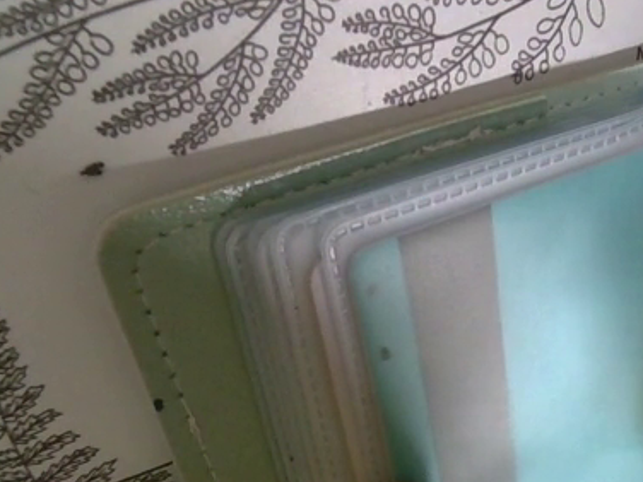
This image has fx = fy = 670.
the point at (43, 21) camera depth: 6.8 centimeters
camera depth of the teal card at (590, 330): 9.4 centimeters
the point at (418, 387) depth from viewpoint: 8.5 centimeters
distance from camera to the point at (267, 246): 7.5 centimeters
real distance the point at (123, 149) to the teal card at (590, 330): 6.7 centimeters
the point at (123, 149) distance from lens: 7.4 centimeters
